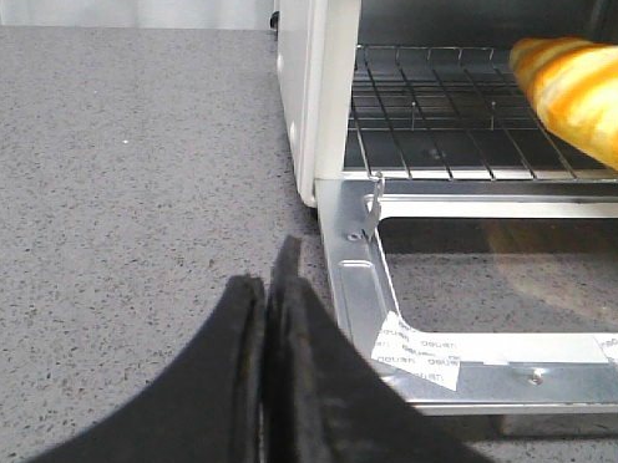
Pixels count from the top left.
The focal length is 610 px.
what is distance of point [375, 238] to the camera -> About 345 millimeters
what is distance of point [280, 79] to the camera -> About 501 millimeters
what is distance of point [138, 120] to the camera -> About 519 millimeters
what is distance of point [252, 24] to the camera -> About 712 millimeters
